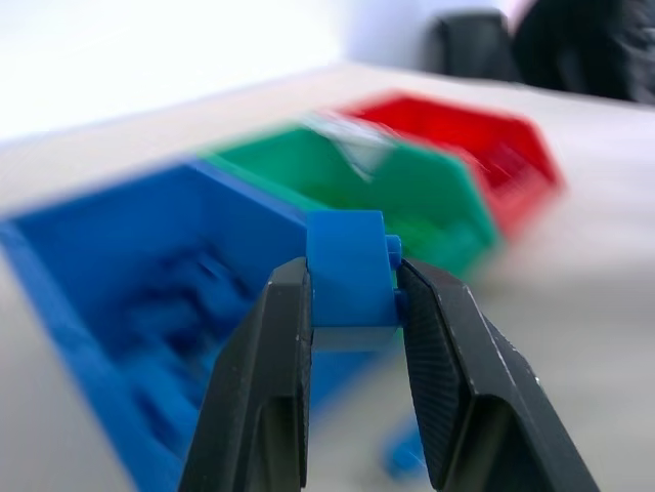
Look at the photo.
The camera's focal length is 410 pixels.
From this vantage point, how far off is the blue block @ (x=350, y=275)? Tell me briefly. The estimated depth of the blue block @ (x=350, y=275) from the camera is 9.2 cm.
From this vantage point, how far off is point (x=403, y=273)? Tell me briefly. The estimated depth of point (x=403, y=273) from the camera is 9.4 cm.
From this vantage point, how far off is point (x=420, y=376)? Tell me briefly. The estimated depth of point (x=420, y=376) from the camera is 7.6 cm.
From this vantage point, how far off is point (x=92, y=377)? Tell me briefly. The estimated depth of point (x=92, y=377) from the camera is 13.0 cm.
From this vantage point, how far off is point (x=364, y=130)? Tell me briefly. The estimated depth of point (x=364, y=130) from the camera is 31.1 cm.
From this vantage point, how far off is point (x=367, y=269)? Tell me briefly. The estimated depth of point (x=367, y=269) from the camera is 9.3 cm.
